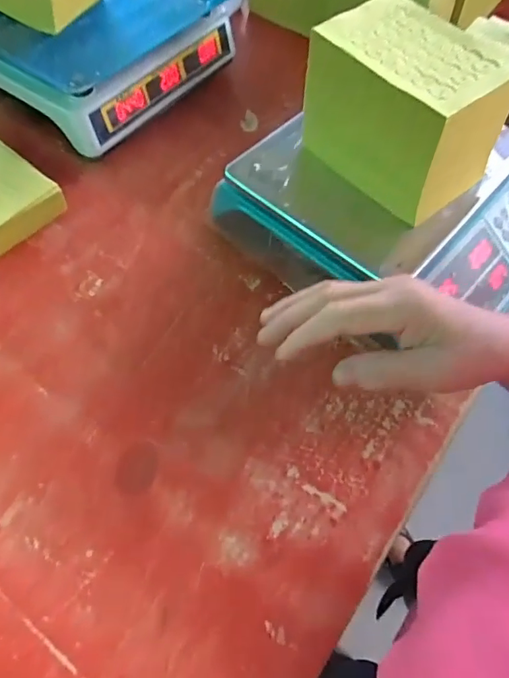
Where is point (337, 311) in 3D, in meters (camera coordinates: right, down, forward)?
(0.050, -0.017, 0.307)

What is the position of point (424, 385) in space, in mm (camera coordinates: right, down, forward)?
(103, 28, 308)

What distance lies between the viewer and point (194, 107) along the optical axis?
71.0 cm

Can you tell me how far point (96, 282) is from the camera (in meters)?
0.566

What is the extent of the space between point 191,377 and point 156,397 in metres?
0.042

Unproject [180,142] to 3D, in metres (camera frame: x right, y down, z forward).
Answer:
(-0.104, -0.274, 0.690)

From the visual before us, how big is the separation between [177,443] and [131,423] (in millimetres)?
51

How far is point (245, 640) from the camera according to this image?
411 mm

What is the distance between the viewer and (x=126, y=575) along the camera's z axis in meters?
0.426

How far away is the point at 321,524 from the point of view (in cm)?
46.1

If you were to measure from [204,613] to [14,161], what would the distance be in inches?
20.95

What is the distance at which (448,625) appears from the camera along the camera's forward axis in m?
0.278

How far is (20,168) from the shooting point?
57.9 cm

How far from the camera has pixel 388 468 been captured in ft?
1.615

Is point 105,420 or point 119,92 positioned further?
point 119,92

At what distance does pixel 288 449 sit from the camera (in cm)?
49.1

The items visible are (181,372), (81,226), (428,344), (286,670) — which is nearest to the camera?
(428,344)

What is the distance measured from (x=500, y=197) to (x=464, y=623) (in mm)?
463

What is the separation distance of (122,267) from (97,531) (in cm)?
29.0

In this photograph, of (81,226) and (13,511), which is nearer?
(13,511)

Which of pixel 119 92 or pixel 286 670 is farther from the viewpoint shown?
pixel 119 92

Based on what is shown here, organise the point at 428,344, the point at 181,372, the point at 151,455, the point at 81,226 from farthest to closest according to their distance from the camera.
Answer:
the point at 81,226 → the point at 181,372 → the point at 151,455 → the point at 428,344

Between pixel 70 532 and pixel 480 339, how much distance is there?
37.1cm
